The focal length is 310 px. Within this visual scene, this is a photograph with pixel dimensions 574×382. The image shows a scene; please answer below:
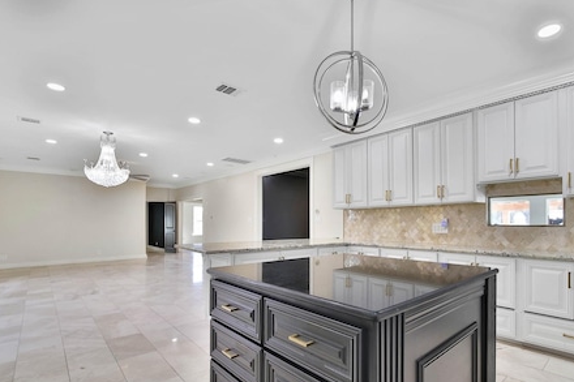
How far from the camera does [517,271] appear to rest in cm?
256

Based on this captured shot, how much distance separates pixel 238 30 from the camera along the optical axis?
2434 millimetres

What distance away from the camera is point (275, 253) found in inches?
147

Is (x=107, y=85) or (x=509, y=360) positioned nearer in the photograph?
(x=509, y=360)

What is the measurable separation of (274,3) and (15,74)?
108 inches

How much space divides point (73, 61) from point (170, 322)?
275cm

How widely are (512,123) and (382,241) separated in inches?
90.4

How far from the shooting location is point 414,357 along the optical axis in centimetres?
107

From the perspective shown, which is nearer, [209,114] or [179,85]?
[179,85]

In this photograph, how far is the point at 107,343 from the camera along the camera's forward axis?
3.19 metres

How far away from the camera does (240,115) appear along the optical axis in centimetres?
432

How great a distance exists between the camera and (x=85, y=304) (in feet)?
15.7

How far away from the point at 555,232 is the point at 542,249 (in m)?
0.21

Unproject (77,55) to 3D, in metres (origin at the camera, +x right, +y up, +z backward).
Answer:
(-1.65, 1.07, -2.96)

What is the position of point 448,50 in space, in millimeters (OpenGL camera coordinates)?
(1305, 1111, -2439)

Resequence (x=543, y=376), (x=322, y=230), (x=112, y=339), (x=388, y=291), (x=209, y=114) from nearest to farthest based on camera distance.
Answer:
(x=388, y=291) < (x=543, y=376) < (x=112, y=339) < (x=209, y=114) < (x=322, y=230)

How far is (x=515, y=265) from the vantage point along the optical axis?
258 centimetres

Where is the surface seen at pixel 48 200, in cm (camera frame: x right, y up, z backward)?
(-611, -34, -934)

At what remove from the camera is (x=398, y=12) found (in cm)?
206

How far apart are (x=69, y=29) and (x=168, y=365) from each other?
2.61 metres

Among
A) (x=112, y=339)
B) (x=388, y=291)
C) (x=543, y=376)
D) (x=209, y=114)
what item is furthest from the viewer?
(x=209, y=114)

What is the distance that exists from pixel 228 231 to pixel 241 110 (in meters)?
5.26

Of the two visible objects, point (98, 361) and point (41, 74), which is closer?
point (98, 361)
